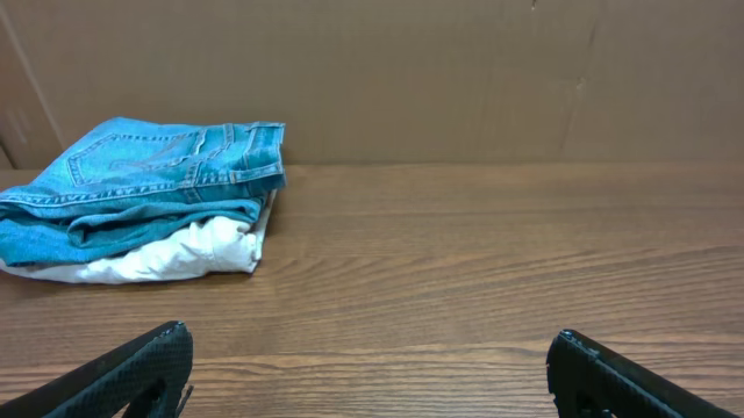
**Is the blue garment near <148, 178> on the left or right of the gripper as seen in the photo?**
Confirmed: left.

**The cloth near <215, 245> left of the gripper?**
Yes.

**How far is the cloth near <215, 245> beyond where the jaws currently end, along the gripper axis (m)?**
0.229 m from the fingertips.

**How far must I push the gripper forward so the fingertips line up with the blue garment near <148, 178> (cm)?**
Around 28.9 cm forward.

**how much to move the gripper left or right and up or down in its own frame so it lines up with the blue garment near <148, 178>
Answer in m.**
Go 0.232 m left and 0.068 m down.

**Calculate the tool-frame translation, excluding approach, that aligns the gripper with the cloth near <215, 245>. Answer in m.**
It's 0.147 m left and 0.111 m down.

